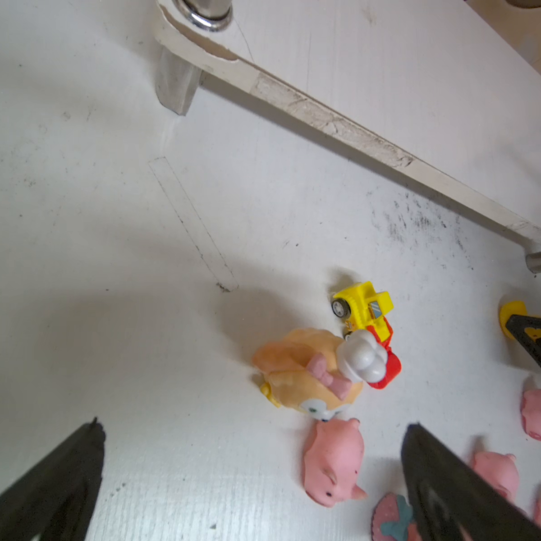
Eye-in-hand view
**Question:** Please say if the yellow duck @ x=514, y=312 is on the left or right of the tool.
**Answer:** To bring the tool in line with the yellow duck @ x=514, y=312, nudge it right.

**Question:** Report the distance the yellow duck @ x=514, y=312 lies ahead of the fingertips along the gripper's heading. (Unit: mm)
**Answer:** To be level with the yellow duck @ x=514, y=312, the gripper must still advance 210 mm.

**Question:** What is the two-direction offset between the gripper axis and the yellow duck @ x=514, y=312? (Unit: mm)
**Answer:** The in-plane displacement from the gripper axis to the yellow duck @ x=514, y=312 amounts to 284 mm to the right and 99 mm down.

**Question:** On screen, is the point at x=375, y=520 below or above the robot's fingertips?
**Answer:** In the photo, the point at x=375, y=520 is below the robot's fingertips.

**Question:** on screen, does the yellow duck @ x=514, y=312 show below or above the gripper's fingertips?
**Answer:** The yellow duck @ x=514, y=312 appears above the gripper's fingertips in the photo.

